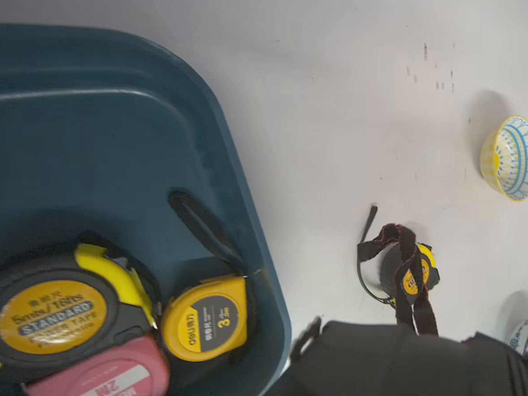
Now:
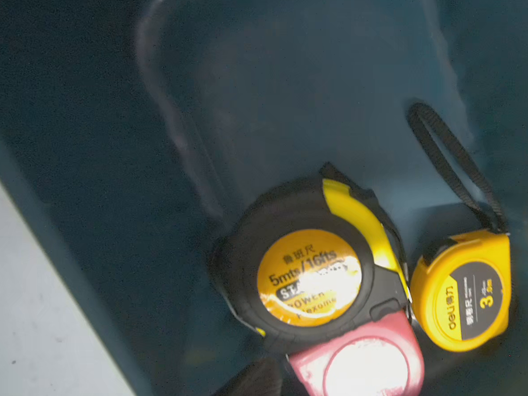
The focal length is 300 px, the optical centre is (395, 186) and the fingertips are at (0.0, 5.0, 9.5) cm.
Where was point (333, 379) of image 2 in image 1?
out of view
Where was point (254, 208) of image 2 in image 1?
[3, 268]
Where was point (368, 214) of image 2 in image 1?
[117, 267]
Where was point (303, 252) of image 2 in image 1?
[50, 297]
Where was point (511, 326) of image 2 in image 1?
[251, 339]
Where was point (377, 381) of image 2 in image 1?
[120, 394]
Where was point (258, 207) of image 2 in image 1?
[7, 267]
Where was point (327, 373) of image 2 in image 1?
[68, 393]
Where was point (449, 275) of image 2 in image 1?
[190, 306]
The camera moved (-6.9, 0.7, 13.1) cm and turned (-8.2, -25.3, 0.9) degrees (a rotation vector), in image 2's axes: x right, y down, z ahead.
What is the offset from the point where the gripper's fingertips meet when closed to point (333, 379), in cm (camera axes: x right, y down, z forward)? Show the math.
Match in image 1: out of view, so can't triangulate
Depth by eye: about 16.1 cm
Right of the camera: about -3.3 cm
Down from the camera: about 9.7 cm
Offset = (right, down, depth) - fingertips = (-3.3, 9.7, 16.1) - (0.0, 5.0, 9.5) = (-3.3, 4.7, 6.6) cm
Between the fingers? no
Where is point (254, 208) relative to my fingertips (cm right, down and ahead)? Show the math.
Match in image 1: (3, 268)
Lens distortion: small
Corrected for the turn = (3, 268) rotated by (8.2, 25.3, -0.9) degrees = (245, 208)
Disparity in x = 245 - 254 = -9 px, too small to triangulate
Depth by eye: about 14.4 cm
Right of the camera = (x - centre x) * depth / focal length = (254 - 395) * 14.4 / 300 = -6.8 cm
Down from the camera = (y - centre y) * depth / focal length = (208 - 186) * 14.4 / 300 = 1.1 cm
Offset = (right, down, depth) - fingertips = (-6.8, 1.1, 14.4) - (0.0, 5.0, 9.5) = (-6.8, -3.9, 4.9) cm
Between the fingers? no
